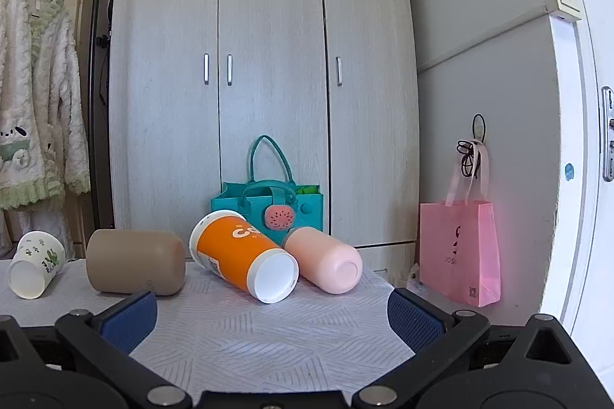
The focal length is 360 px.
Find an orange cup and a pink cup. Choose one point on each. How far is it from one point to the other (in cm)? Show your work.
Orange cup: at (224, 244), depth ≈ 41.0 cm
Pink cup: at (329, 263), depth ≈ 38.8 cm
Difference across the image ≈ 11.8 cm
Depth difference = 41.0 - 38.8 = 2.2 cm
Total distance = sqrt(difference across the image^2 + depth difference^2) = sqrt(11.8^2 + 2.2^2) = 12.0 cm
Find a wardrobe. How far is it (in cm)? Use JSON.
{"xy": [248, 29], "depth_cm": 103.4}
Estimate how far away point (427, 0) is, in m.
1.023
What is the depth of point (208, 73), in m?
1.040
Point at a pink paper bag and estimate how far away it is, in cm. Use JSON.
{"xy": [457, 233], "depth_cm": 87.0}
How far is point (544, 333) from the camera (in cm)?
6.8
